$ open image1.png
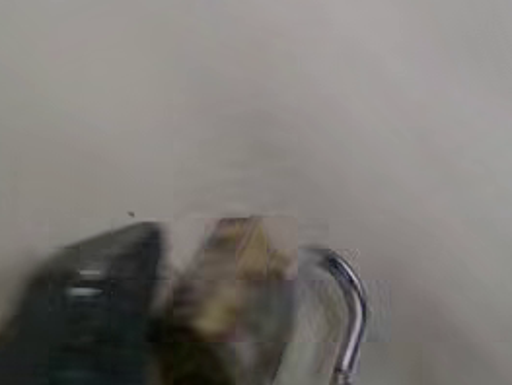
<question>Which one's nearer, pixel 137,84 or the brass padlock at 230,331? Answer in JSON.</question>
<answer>{"estimate": "brass padlock at 230,331"}</answer>
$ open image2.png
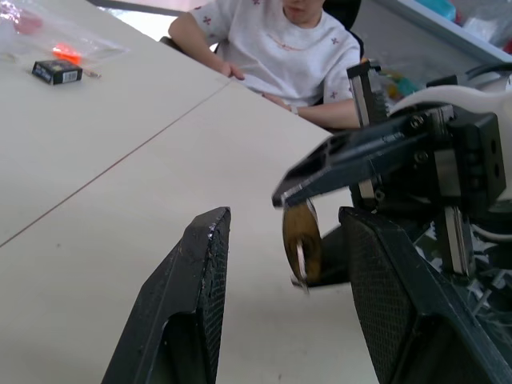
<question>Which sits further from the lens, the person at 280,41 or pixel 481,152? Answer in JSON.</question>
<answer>{"estimate": "person at 280,41"}</answer>
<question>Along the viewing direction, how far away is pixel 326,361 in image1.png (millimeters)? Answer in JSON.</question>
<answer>{"estimate_mm": 130}</answer>
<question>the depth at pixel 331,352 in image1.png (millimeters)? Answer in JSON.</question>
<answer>{"estimate_mm": 132}</answer>
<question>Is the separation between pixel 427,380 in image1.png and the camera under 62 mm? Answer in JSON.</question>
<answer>{"estimate": false}</answer>
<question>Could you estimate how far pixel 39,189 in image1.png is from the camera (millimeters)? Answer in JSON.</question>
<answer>{"estimate_mm": 105}</answer>
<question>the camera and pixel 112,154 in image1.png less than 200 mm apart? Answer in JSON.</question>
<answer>{"estimate": true}</answer>
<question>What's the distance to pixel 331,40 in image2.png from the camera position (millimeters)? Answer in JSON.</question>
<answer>{"estimate_mm": 943}</answer>
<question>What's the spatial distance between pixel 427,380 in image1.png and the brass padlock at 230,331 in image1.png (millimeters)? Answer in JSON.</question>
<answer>{"estimate_mm": 58}</answer>
